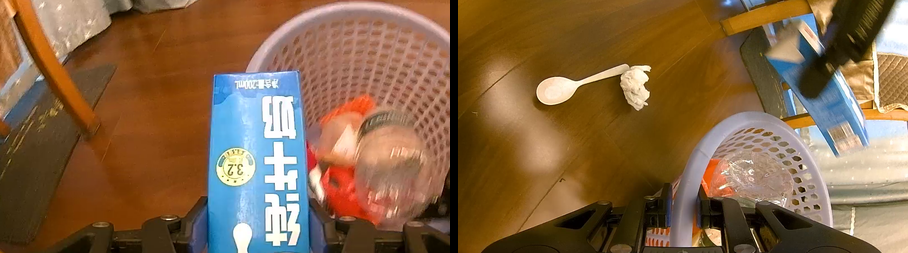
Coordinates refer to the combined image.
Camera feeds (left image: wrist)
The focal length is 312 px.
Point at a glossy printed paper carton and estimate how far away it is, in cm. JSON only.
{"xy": [259, 173], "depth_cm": 13.5}
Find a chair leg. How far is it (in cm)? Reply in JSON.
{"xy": [46, 56], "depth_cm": 45.9}
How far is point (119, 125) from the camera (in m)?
0.626
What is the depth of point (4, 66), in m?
0.330
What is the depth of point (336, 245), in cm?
9.1
